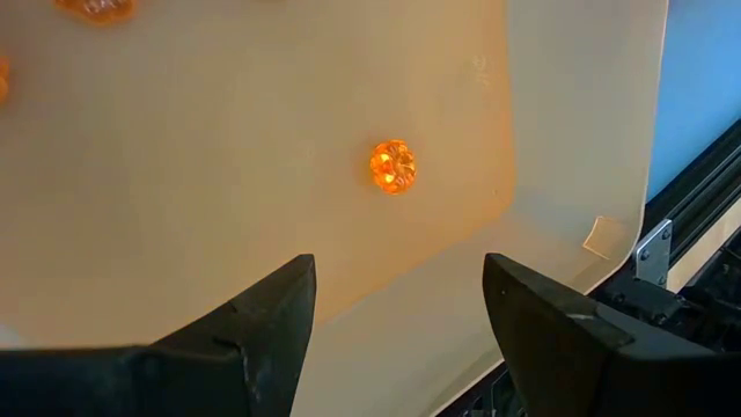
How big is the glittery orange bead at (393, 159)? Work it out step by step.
Actual span ≈ 2.4 cm
Opposite edges: (393, 140), (393, 194)
Apparent span = 194 - 140 = 54 px
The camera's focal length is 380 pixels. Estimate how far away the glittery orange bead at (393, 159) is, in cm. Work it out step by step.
Distance = focal length × actual span / apparent span = 380 × 2.4 / 54 = 16.9 cm
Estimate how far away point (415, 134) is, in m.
0.178
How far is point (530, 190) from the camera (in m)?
0.219
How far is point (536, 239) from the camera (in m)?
0.208
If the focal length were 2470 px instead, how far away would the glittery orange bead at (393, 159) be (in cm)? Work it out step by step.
Distance = focal length × actual span / apparent span = 2470 × 2.4 / 54 = 109.8 cm
